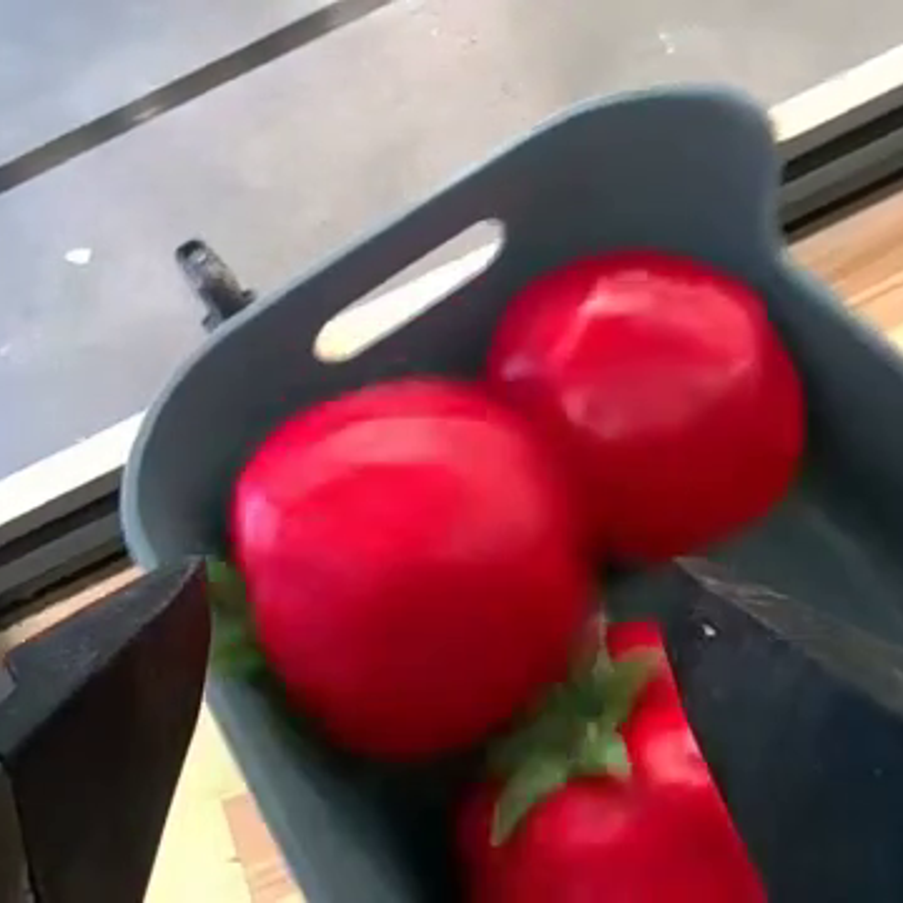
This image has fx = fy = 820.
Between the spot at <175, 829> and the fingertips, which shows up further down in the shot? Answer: the spot at <175, 829>
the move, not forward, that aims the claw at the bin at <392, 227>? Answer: 0.6 centimeters to the left / 4.4 centimeters up
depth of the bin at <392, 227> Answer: 15.8 centimeters
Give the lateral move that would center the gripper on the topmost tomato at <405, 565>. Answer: 0.5 centimeters to the left
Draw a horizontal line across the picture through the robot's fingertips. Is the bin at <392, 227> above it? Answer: yes
